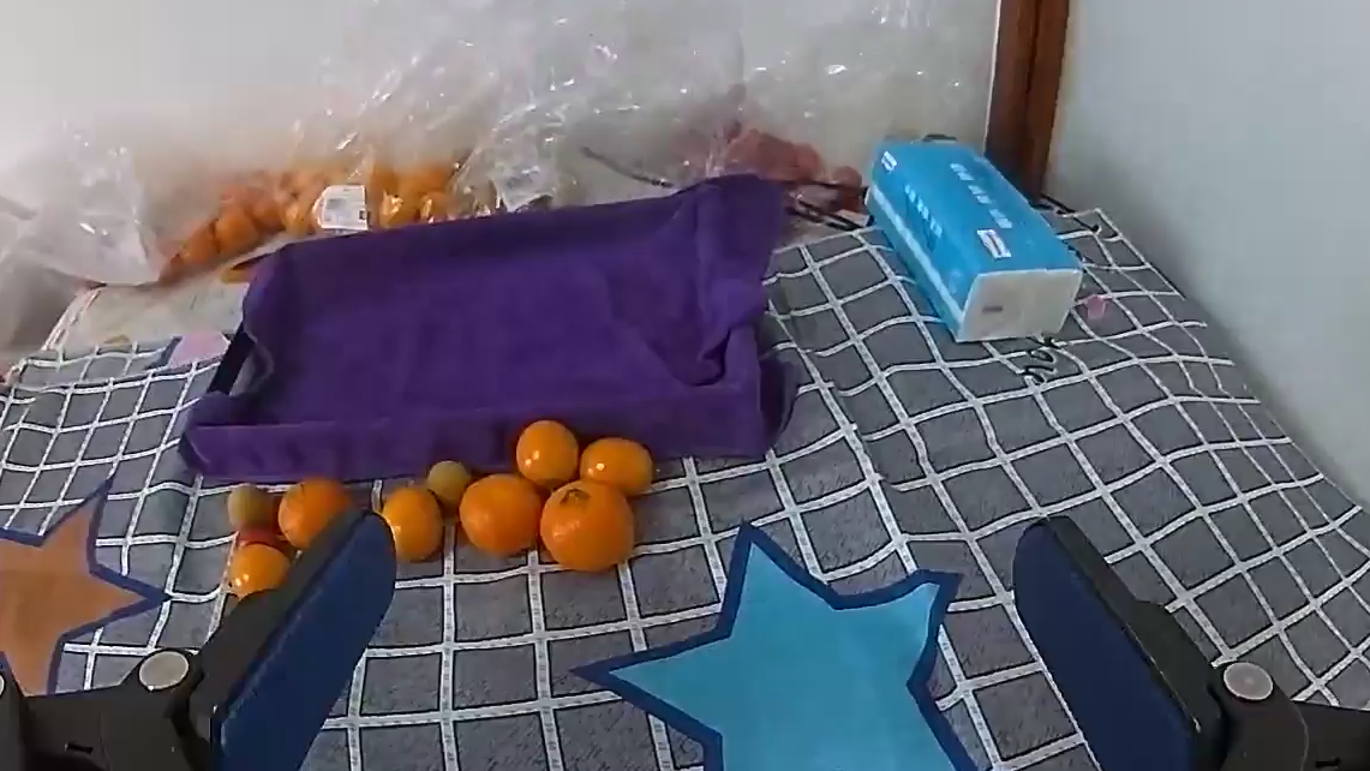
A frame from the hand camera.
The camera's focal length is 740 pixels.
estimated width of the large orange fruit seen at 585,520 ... 43 mm
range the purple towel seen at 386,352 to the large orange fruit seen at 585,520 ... 213 mm
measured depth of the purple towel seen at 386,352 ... 448 mm
